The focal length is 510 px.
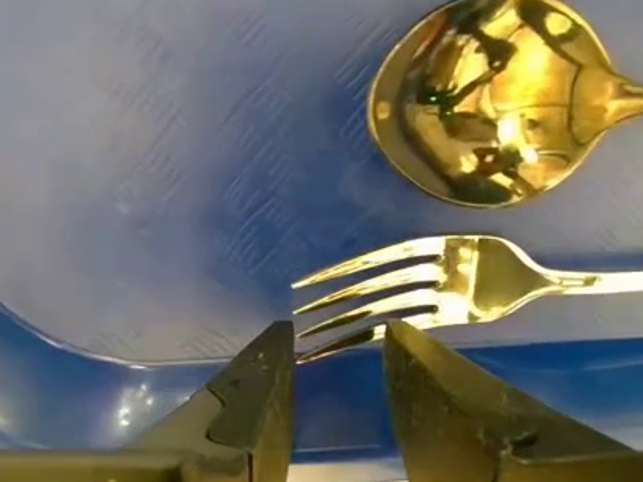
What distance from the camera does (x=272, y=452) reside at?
72 millimetres

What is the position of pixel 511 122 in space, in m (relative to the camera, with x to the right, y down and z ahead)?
(0.036, -0.023, 0.101)

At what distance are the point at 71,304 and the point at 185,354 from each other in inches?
1.09

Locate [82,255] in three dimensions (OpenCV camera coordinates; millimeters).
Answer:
(-52, 3, 108)

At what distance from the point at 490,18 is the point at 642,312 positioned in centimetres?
7.7

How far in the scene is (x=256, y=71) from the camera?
102 mm

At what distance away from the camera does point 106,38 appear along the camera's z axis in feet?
0.321

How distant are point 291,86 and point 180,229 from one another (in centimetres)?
3.8

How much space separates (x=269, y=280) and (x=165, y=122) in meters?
0.040

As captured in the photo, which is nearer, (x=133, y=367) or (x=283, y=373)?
(x=283, y=373)

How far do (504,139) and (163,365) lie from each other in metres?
0.088

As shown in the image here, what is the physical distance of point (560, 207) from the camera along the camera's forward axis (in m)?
0.114

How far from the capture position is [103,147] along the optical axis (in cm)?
10.3

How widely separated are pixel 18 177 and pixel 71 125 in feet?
0.053

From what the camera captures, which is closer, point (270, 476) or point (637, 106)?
point (270, 476)

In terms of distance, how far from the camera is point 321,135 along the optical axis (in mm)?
106

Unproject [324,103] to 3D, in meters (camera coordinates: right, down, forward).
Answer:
(0.000, -0.028, 0.104)

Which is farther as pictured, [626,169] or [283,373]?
[626,169]

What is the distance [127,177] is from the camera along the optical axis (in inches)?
4.12

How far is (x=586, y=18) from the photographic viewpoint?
0.104 meters

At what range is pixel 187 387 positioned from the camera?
114mm
